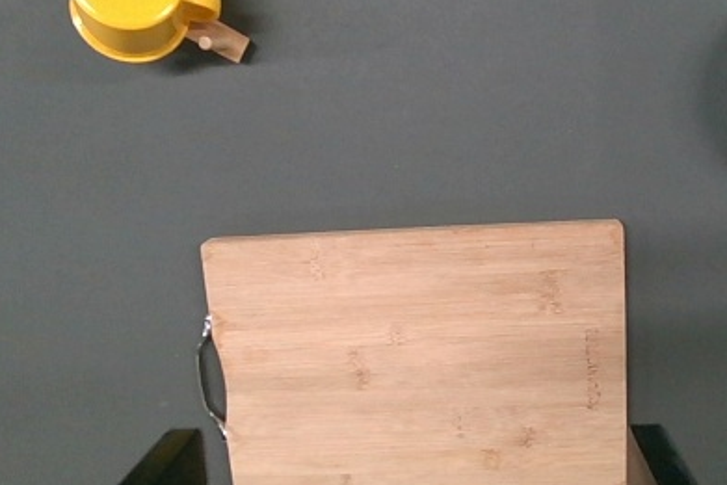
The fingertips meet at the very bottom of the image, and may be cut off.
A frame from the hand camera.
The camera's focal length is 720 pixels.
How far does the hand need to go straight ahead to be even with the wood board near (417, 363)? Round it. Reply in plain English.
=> Looking down the gripper's axis, the fingertips are behind the wood board near (417, 363) by 0.41 m.
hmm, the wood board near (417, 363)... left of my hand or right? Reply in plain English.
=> To reach the wood board near (417, 363), the hand has to go left.
